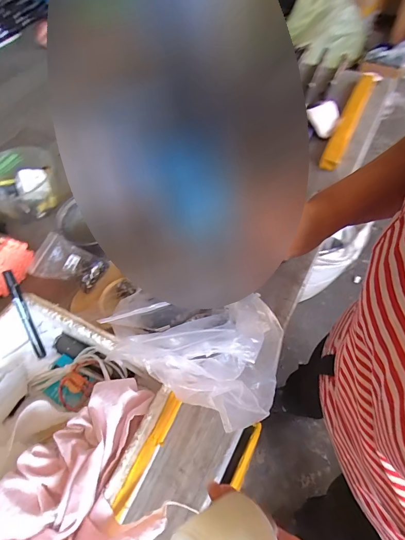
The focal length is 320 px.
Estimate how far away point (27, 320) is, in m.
0.468
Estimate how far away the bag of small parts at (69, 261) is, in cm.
59.8
